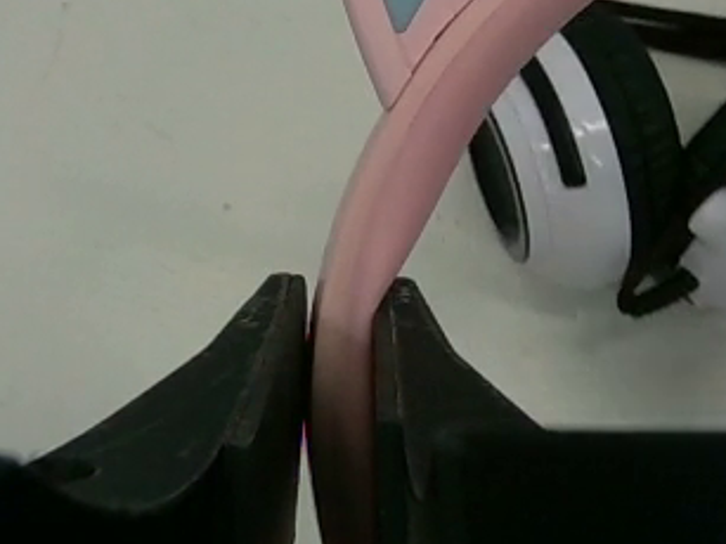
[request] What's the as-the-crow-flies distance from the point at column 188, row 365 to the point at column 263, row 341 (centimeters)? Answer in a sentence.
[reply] The distance separating the point at column 188, row 365 and the point at column 263, row 341 is roughly 1.1 centimeters.
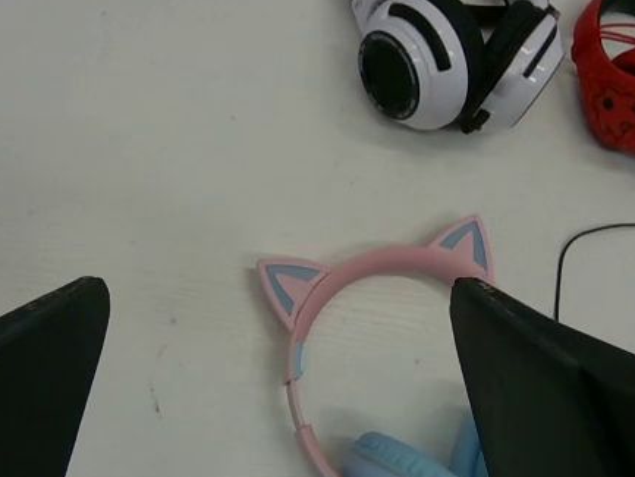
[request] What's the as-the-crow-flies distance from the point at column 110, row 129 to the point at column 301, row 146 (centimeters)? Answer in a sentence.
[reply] The distance separating the point at column 110, row 129 and the point at column 301, row 146 is roughly 13.8 centimeters.
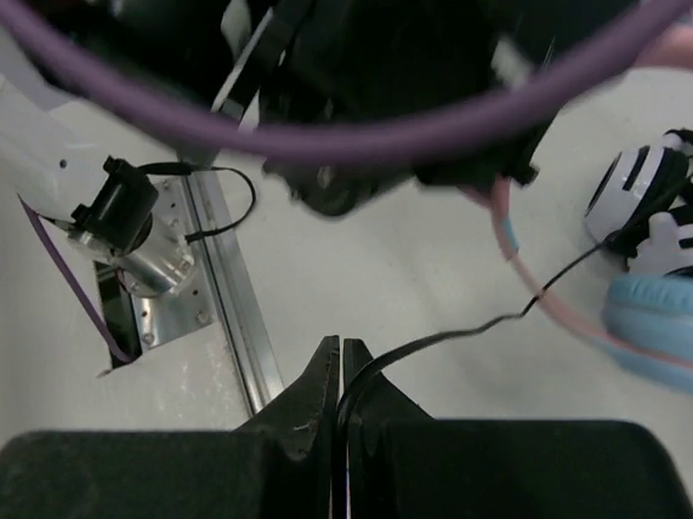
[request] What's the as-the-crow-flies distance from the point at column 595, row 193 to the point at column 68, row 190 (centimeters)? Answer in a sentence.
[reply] The distance separating the point at column 595, row 193 and the point at column 68, row 190 is roughly 45.6 centimeters.
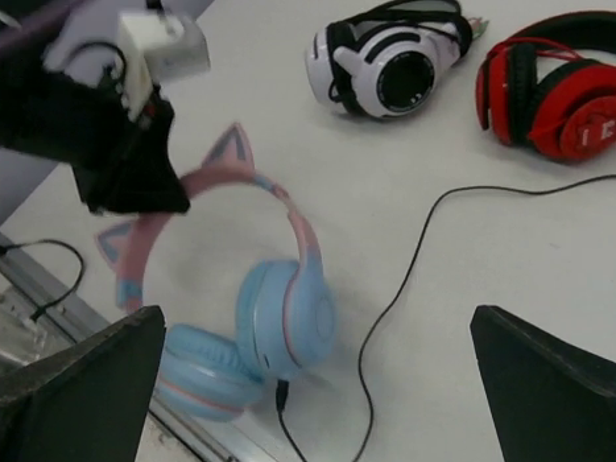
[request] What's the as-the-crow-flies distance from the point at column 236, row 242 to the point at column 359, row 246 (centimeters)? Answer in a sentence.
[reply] The distance separating the point at column 236, row 242 and the point at column 359, row 246 is roughly 14.3 centimeters.
